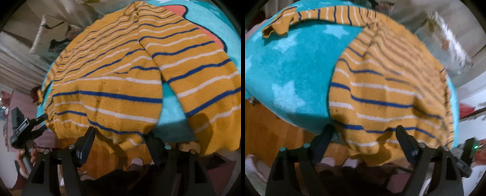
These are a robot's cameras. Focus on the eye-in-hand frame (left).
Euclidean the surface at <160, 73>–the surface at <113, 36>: 15.3 cm
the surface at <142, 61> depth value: 11.0 cm
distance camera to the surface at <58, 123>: 17.5 cm
